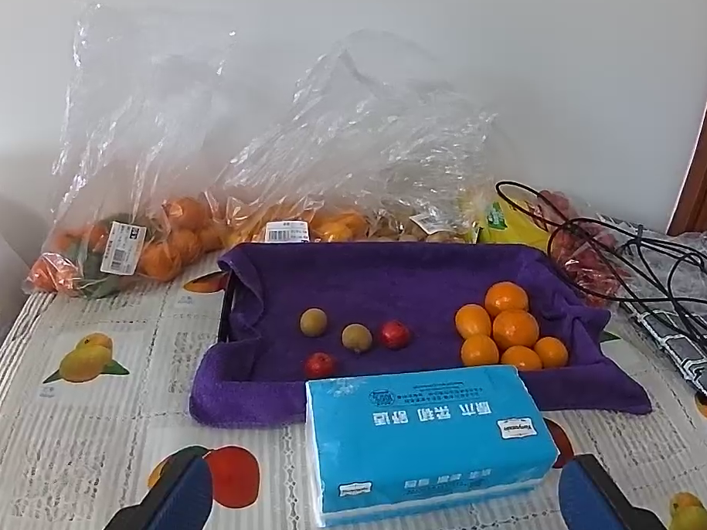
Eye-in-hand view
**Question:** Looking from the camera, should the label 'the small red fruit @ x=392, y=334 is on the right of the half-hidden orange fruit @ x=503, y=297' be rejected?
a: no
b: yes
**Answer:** b

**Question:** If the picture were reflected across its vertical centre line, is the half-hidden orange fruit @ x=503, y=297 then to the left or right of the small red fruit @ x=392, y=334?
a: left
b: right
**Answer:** a

